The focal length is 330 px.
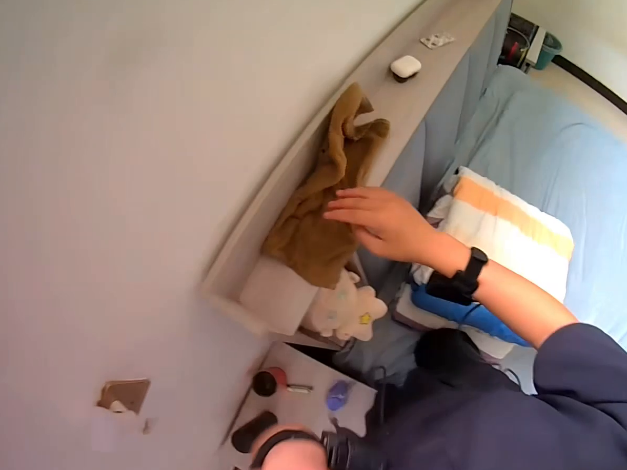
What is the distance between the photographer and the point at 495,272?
35.8cm

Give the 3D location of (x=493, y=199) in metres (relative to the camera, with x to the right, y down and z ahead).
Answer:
(0.452, -0.099, 0.729)

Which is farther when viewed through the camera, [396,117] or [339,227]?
[396,117]

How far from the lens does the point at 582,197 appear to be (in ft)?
3.077

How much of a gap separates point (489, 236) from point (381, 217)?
44.7 centimetres

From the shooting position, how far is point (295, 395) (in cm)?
84.0

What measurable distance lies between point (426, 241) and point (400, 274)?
1.690ft

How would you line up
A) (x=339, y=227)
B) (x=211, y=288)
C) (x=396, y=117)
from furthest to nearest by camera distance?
(x=396, y=117), (x=339, y=227), (x=211, y=288)

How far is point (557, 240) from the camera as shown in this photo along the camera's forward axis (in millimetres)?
683

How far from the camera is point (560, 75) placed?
1.497 metres

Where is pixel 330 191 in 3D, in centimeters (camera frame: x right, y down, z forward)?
(2.6, -7.0, 51.9)

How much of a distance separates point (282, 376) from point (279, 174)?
63.2cm

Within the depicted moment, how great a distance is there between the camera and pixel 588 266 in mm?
860

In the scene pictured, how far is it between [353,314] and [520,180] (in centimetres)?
82.5

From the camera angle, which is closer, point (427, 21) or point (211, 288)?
point (211, 288)

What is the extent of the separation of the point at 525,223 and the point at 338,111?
58.2 cm

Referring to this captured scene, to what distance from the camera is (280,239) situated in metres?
0.494

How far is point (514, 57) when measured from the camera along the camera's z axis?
1.190m

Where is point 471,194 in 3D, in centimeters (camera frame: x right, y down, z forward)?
(38.5, -10.6, 72.9)

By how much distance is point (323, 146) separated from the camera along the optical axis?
51.2 cm

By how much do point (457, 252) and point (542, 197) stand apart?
89.1cm

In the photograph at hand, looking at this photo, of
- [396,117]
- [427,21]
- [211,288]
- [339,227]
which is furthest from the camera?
[427,21]
